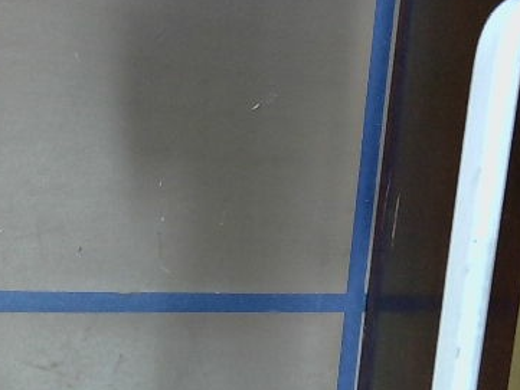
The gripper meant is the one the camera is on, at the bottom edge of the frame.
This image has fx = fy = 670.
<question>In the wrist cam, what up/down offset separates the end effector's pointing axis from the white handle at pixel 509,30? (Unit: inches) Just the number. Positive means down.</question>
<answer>-3.1</answer>
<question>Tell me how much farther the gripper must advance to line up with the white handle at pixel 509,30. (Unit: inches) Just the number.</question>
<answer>0.9</answer>
